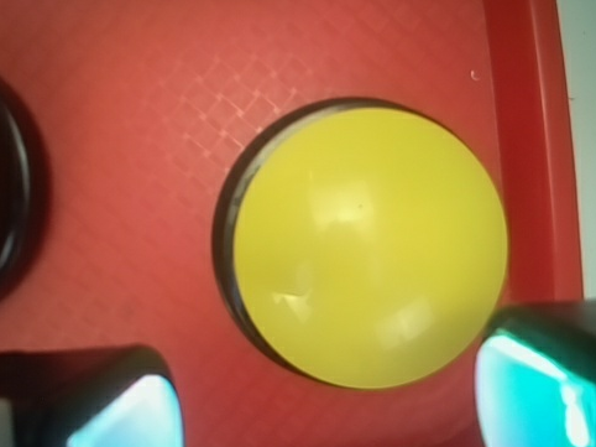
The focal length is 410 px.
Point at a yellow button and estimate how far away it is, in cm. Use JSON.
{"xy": [366, 245], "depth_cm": 10.2}
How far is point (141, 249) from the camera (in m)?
0.129
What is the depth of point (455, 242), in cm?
10.6
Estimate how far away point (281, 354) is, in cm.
10.1
